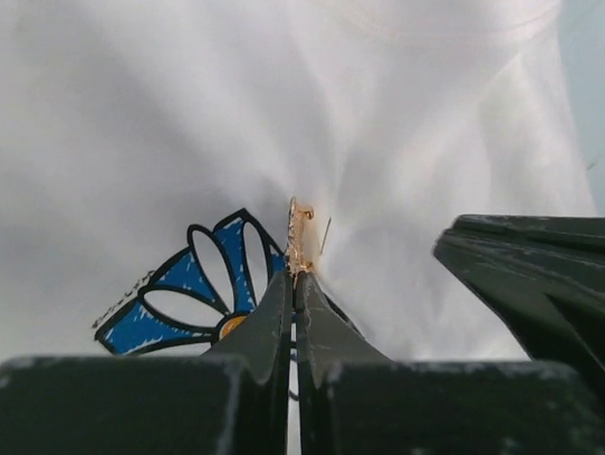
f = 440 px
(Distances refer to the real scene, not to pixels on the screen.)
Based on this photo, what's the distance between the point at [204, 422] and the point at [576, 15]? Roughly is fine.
10 inches
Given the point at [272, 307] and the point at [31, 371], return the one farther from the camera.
the point at [272, 307]
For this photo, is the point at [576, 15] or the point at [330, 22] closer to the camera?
the point at [330, 22]
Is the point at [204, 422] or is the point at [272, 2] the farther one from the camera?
the point at [272, 2]
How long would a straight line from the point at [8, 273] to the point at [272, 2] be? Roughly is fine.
5 inches
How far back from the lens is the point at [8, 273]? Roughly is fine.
5 inches
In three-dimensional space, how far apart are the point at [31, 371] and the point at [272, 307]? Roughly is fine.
3 inches
